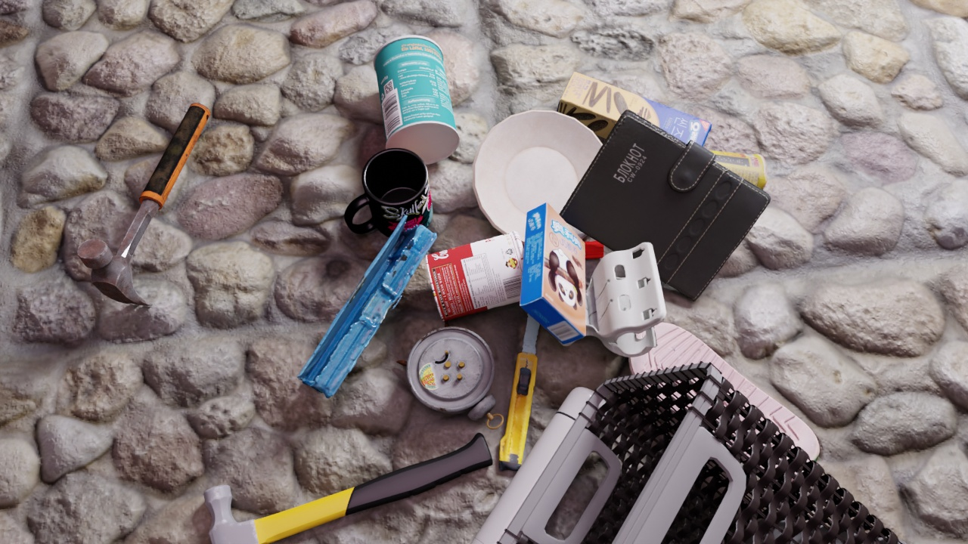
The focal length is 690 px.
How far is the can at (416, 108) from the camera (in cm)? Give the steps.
Edges: (402, 37), (426, 164)
True size ≈ 17.9 cm
Size in the image = √((426 - 402)² + (164 - 37)²) = 129 px
Distance = focal length × true size / size in the image = 690 × 17.9 / 129 = 95.7 cm
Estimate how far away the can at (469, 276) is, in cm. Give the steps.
Edges: (431, 287), (522, 264)
True size ≈ 11.6 cm
Size in the image = √((522 - 431)² + (287 - 264)²) = 94 px
Distance = focal length × true size / size in the image = 690 × 11.6 / 94 = 85.1 cm
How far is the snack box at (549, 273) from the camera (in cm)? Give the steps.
Edges: (553, 209), (553, 335)
True size ≈ 14.9 cm
Size in the image = 335 - 209 = 126 px
Distance = focal length × true size / size in the image = 690 × 14.9 / 126 = 81.6 cm
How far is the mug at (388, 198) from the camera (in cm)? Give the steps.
Edges: (387, 148), (387, 237)
True size ≈ 11.4 cm
Size in the image = 237 - 148 = 89 px
Distance = focal length × true size / size in the image = 690 × 11.4 / 89 = 88.4 cm
